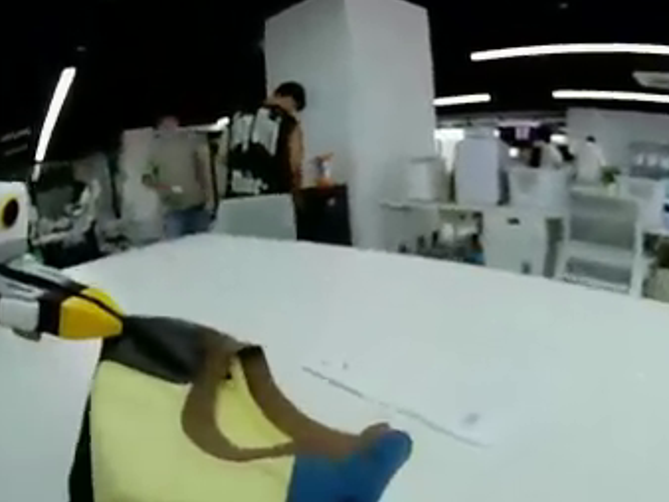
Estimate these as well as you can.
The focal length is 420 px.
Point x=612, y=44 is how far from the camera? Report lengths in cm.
340 cm.
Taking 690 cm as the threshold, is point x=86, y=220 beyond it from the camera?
Nope.
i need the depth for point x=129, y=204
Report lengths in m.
5.31 m.
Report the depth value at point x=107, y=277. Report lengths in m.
1.29 m.
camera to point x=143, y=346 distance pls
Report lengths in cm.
25 cm.
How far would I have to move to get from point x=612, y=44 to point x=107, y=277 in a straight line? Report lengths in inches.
193 in.
